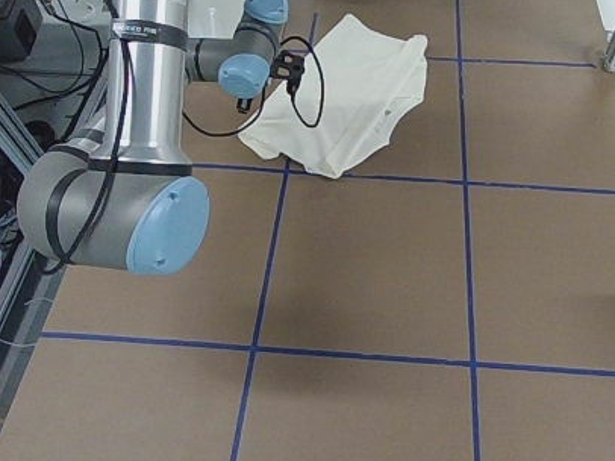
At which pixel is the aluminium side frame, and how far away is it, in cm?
(8, 357), 185.5 cm
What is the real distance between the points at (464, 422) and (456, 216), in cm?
41.4
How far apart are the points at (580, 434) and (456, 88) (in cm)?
82.1
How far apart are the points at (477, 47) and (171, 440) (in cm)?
115.8
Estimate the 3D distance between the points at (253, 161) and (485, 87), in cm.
60.3
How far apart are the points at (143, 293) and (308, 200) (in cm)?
37.6
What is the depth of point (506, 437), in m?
0.932
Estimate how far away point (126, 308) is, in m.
1.062
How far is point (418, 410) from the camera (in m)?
0.956
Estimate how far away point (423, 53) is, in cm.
144.9
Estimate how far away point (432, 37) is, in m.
1.504
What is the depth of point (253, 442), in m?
0.930
